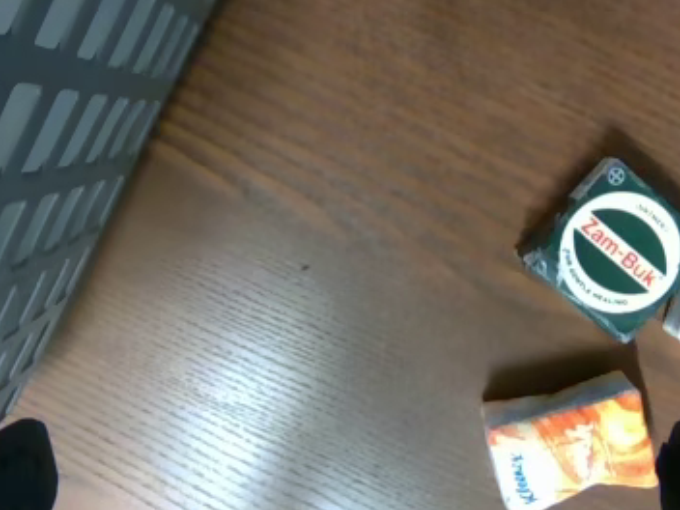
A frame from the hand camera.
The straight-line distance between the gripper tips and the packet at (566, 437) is 8.9 in.
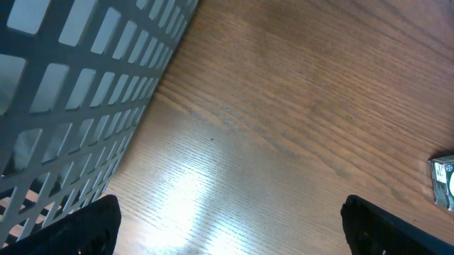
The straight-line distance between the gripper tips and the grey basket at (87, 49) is 4.4 in.
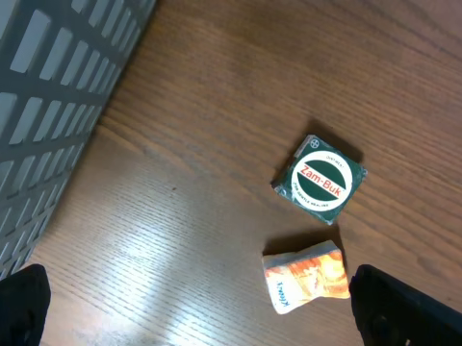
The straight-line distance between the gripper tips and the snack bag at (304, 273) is 8.9 in.
